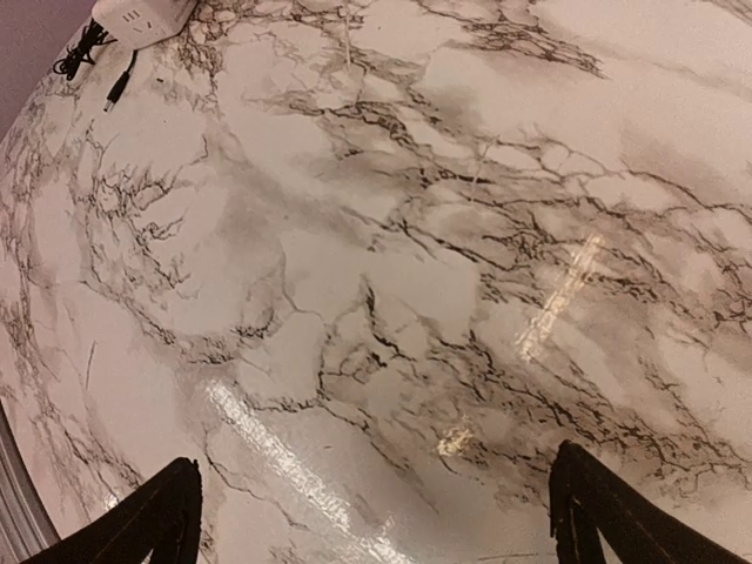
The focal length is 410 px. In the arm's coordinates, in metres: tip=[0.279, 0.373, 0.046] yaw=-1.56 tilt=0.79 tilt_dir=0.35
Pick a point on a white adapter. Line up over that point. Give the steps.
White adapter: pixel (139, 24)
Going straight down, the gripper lands at: (405, 460)
Gap right in the picture ~ -0.174 m
Gap up in the picture ~ 0.264 m
Picture right, in the arm's axes = (cos(yaw), sin(yaw)) = (cos(-1.56), sin(-1.56)) = (0.011, -1.000)
Picture up, in the arm's axes = (-sin(yaw), cos(yaw)) = (1.000, 0.011)
Move = gap right * picture right + gap up * picture up = -0.174 * (0.011, -1.000) + 0.264 * (1.000, 0.011) = (0.262, 0.177) m
Goal = tip + move = (0.279, 0.373) + (0.262, 0.177) = (0.541, 0.550) m
Distance to move = sqrt(0.262**2 + 0.177**2) = 0.316 m
Already lined up (within 0.02 m)? 0.316 >= 0.02, so no
